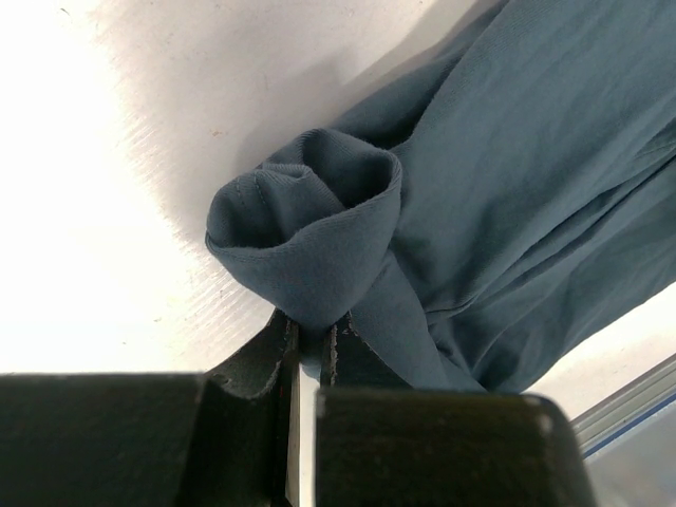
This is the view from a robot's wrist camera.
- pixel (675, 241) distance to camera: 214 mm
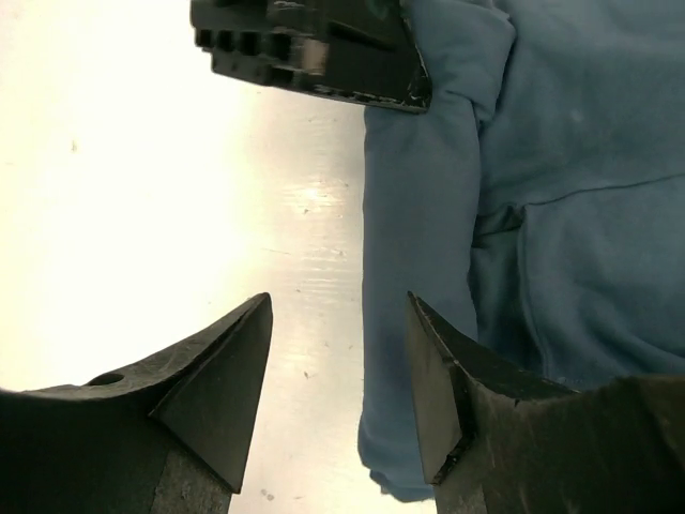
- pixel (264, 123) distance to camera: 260 mm
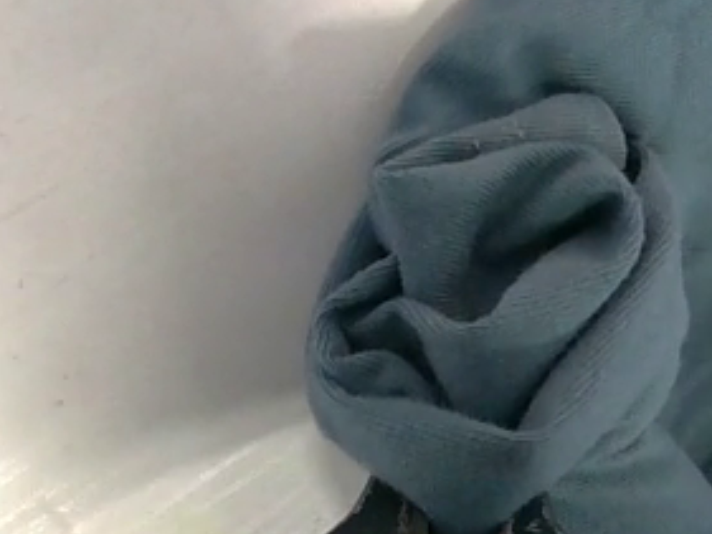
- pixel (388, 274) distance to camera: 138 mm
